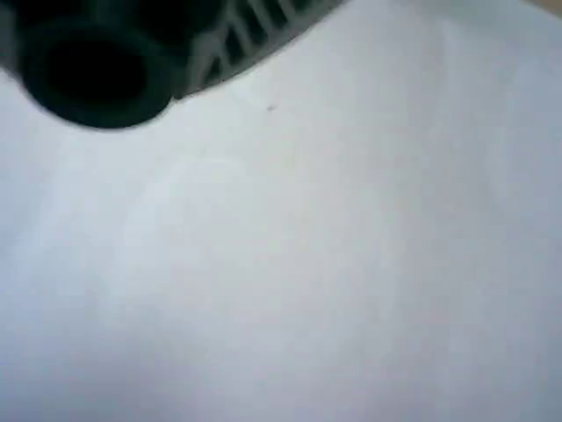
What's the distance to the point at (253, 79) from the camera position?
approx. 15.9 centimetres
